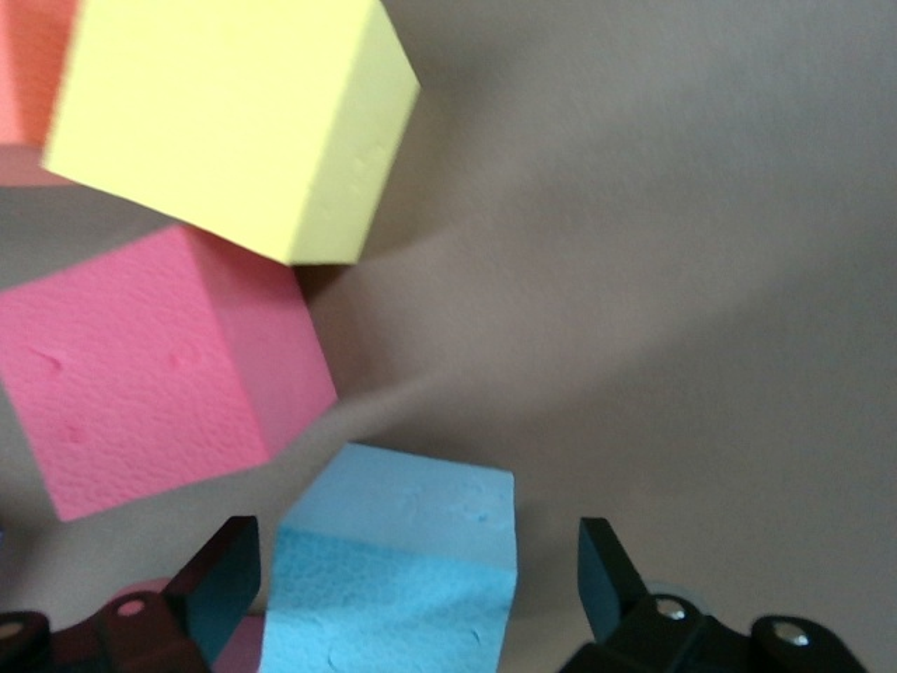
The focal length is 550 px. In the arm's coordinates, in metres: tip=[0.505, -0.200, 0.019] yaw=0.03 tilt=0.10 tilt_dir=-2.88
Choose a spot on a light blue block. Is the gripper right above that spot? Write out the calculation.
Light blue block: pixel (421, 511)
Where the gripper would land: (418, 547)
Error right in the image ≈ 0.004 m
Error up in the image ≈ 0.018 m
Image right, in the arm's axes = (cos(yaw), sin(yaw)) = (cos(0.03), sin(0.03)) = (1.000, 0.030)
Image up, in the arm's axes = (-sin(yaw), cos(yaw)) = (-0.030, 1.000)
Move = error right × image right + error up × image up = 0.004 × (1.000, 0.030) + 0.018 × (-0.030, 1.000) = (0.003, 0.018) m
New position = tip + move = (0.505, -0.200) + (0.003, 0.018) = (0.508, -0.182) m
Length of the move = √(0.003² + 0.018²) = 0.018 m
Lined up (within 0.02 m)? 0.018 < 0.02, so yes
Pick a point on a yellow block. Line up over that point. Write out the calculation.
Yellow block: pixel (226, 119)
Where the gripper would land: (418, 547)
Error right in the image ≈ -0.033 m
Error up in the image ≈ 0.116 m
Image right, in the arm's axes = (cos(yaw), sin(yaw)) = (cos(0.03), sin(0.03)) = (1.000, 0.030)
Image up, in the arm's axes = (-sin(yaw), cos(yaw)) = (-0.030, 1.000)
Move = error right × image right + error up × image up = -0.033 × (1.000, 0.030) + 0.116 × (-0.030, 1.000) = (-0.036, 0.115) m
New position = tip + move = (0.505, -0.200) + (-0.036, 0.115) = (0.469, -0.085) m
Length of the move = √((-0.036)² + 0.115²) = 0.121 m
Lined up already (within 0.02 m)? 0.121 ≥ 0.02, so no
